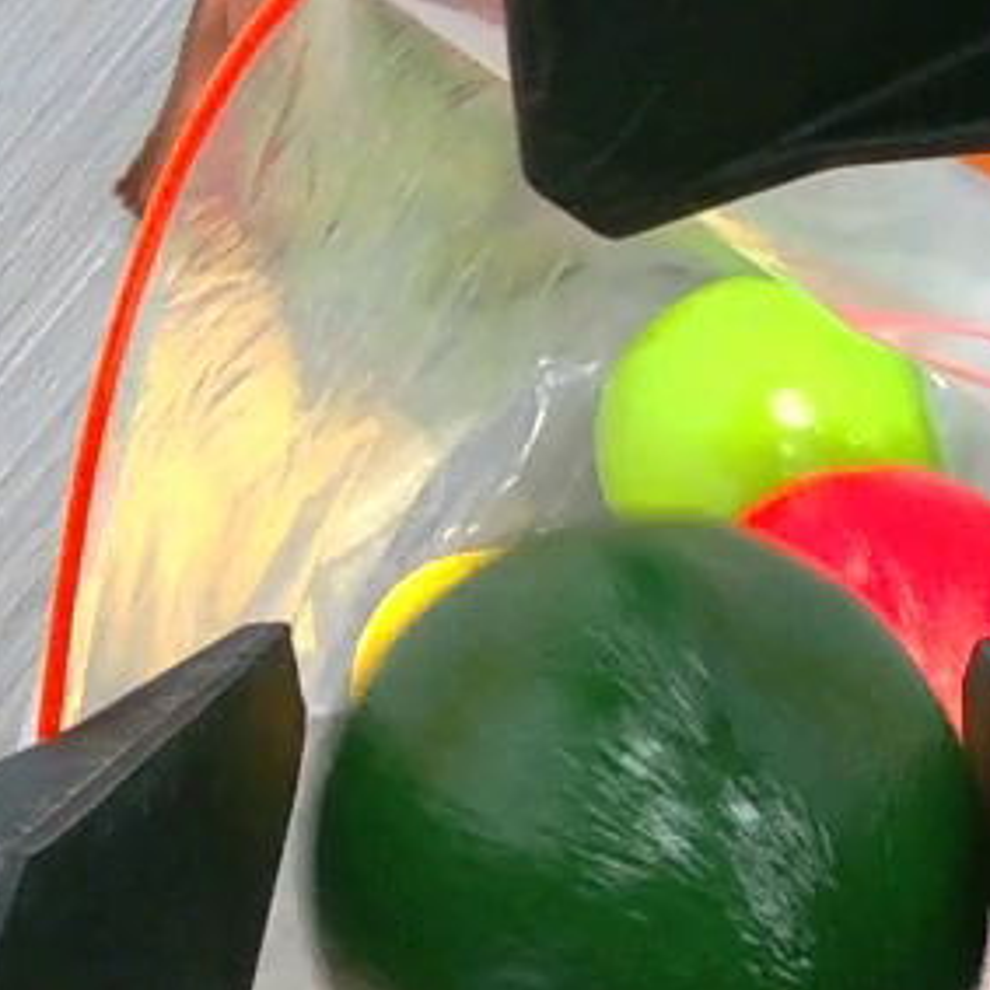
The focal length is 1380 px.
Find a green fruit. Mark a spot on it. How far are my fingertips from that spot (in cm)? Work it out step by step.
Where the fingertips would meet: at (627, 663), depth ≈ 14.9 cm
Green fruit: at (652, 883), depth ≈ 11.1 cm
Forward = object depth − fingertip depth = 11.1 − 14.9 = -3.8 cm
Right of the fingertips ≈ 0.3 cm
Down from the fingertips ≈ 1.4 cm
Distance = √(forward² + right² + down²) = √((-3.8)² + 0.3² + 1.4²) = 4.1 cm
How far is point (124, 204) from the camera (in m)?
0.42
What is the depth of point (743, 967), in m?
0.11
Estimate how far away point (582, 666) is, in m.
0.12
